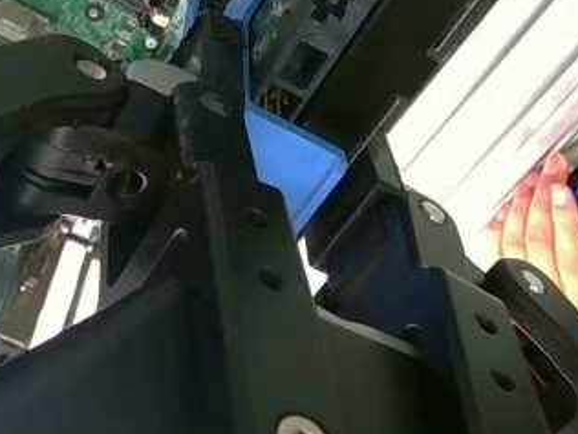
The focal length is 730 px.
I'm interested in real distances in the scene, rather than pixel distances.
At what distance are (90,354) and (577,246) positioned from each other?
472mm

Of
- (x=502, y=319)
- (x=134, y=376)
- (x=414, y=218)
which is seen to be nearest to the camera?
(x=134, y=376)

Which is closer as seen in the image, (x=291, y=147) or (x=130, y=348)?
(x=130, y=348)

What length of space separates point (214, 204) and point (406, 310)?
0.04 metres

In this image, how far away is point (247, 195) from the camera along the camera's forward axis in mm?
91

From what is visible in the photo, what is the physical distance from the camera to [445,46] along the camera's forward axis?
121mm

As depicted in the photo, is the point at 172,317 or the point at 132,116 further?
the point at 132,116

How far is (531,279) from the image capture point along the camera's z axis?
0.399ft

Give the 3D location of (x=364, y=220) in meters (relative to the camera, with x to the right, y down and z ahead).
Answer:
(0.013, 0.000, 0.130)

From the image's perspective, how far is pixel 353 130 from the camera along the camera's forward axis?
133 millimetres

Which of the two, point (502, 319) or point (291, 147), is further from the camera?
point (291, 147)

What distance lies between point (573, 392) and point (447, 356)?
0.102ft

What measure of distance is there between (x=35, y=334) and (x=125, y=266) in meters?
0.37

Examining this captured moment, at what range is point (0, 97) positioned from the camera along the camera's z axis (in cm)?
8.8

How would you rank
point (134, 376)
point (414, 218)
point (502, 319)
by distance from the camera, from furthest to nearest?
point (414, 218) → point (502, 319) → point (134, 376)

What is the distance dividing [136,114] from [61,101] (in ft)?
0.06

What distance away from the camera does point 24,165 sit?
97 millimetres

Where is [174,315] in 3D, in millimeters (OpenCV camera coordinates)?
(-12, 10, 79)

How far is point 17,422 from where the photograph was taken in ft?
0.20

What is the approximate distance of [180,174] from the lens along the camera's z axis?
98 mm

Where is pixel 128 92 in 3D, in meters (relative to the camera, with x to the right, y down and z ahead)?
(-0.025, -0.019, 0.109)

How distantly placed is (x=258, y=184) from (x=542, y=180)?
447mm

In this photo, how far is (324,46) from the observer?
12.4cm
